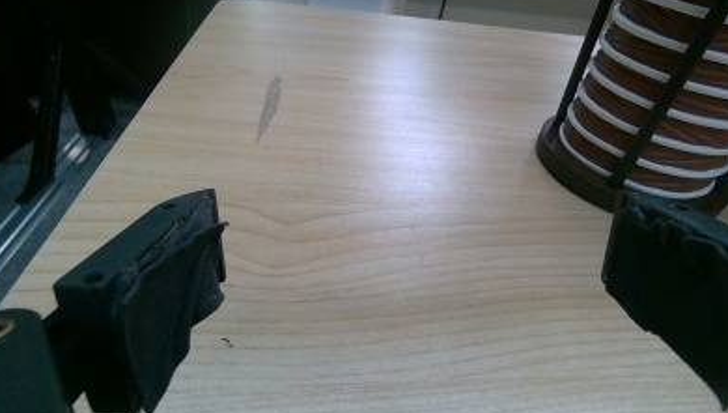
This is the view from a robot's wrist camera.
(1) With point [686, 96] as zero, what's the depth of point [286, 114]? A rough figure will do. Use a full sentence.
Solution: The depth of point [286, 114] minus the depth of point [686, 96] comes out to 3 inches.
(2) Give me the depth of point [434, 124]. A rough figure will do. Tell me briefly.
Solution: Point [434, 124] has a depth from the camera of 11 inches.
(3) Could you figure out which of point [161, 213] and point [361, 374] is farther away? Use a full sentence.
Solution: Comparing how far point [161, 213] and point [361, 374] are from the camera, the farther is point [361, 374].
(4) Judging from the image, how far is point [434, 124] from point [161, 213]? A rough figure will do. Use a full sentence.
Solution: The vector from point [434, 124] to point [161, 213] has a length of 9 inches.
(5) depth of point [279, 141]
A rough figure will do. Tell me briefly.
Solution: Looking through the camera, point [279, 141] is about 9 inches away.
